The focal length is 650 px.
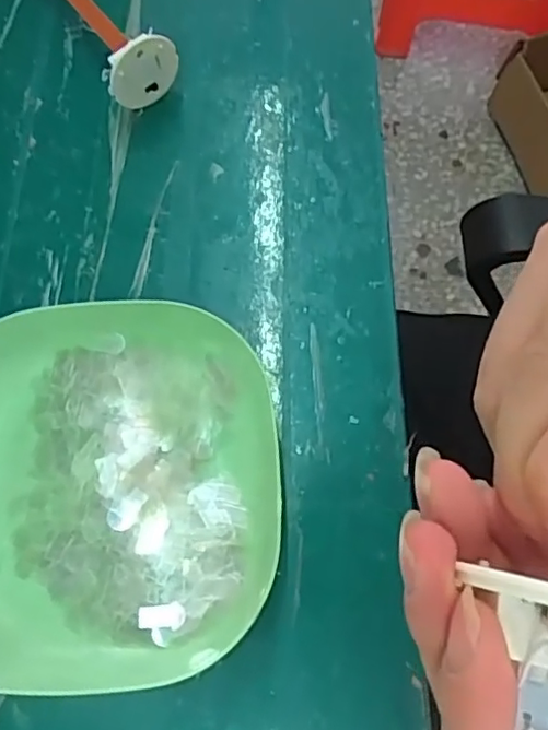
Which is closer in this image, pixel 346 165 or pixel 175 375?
pixel 175 375

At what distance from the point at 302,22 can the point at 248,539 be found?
0.272 meters

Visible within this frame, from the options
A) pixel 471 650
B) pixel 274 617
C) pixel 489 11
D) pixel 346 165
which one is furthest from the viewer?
pixel 489 11

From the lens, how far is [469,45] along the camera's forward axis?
1.195m

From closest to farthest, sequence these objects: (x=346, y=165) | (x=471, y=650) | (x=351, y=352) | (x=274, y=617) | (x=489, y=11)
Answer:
(x=471, y=650) < (x=274, y=617) < (x=351, y=352) < (x=346, y=165) < (x=489, y=11)

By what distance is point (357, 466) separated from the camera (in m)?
0.276

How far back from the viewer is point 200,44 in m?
0.345

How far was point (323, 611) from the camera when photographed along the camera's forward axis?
258 mm

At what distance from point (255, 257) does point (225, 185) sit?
4.3 centimetres

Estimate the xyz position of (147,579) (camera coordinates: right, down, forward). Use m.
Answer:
(-0.049, 0.082, 0.256)

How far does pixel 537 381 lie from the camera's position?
0.133m

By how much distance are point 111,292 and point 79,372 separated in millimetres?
44

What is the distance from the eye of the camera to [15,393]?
28.2 cm

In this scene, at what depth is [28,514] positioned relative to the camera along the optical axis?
0.883 ft

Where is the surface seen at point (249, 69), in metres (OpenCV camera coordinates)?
(-0.013, -0.158, 0.340)

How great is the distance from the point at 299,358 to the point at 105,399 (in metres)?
0.086

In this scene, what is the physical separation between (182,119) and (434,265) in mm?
821

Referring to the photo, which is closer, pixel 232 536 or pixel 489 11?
pixel 232 536

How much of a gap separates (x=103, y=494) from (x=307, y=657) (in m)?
0.100

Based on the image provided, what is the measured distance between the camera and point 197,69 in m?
0.342

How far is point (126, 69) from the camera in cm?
30.7

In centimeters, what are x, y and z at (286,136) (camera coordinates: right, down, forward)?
(0.6, -11.7, 32.6)
